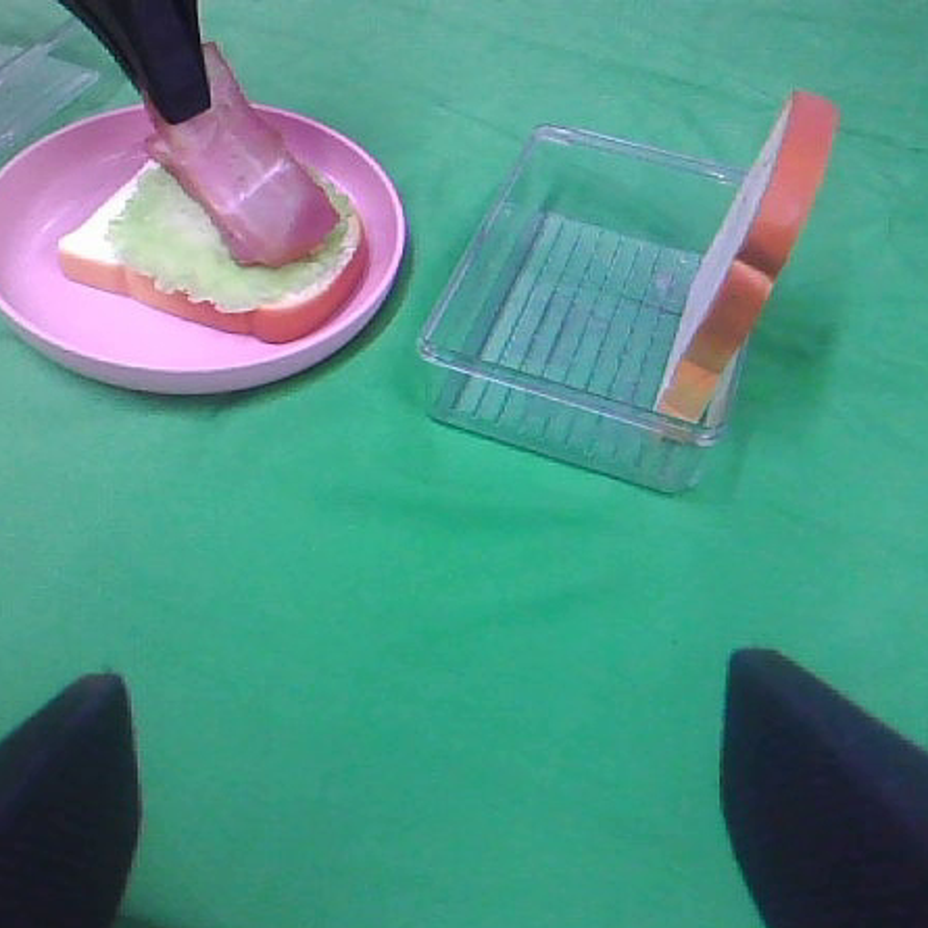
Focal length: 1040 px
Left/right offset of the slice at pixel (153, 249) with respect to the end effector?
Left 11.5 centimeters.
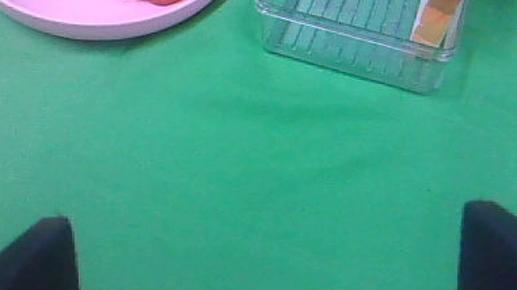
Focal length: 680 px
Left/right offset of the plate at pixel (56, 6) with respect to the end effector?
Left 13.8 centimeters.
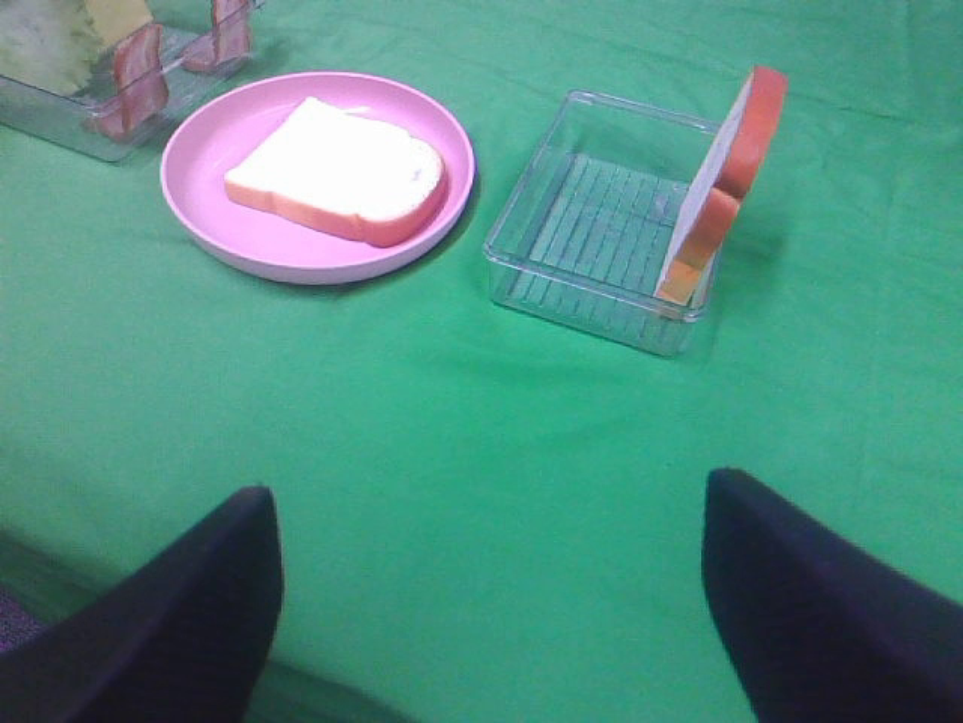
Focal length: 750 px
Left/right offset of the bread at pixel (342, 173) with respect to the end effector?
Left 8.4 centimeters.
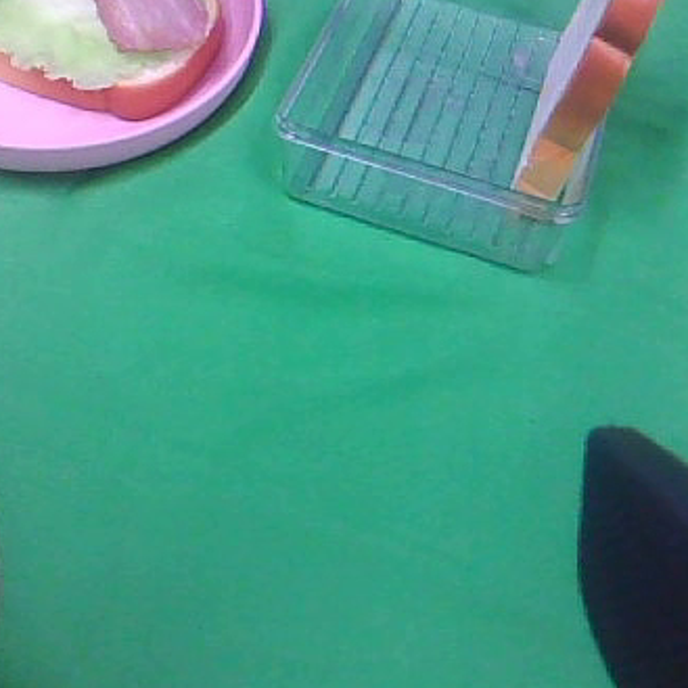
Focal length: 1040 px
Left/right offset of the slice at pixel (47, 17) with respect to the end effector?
Left 9.8 centimeters.
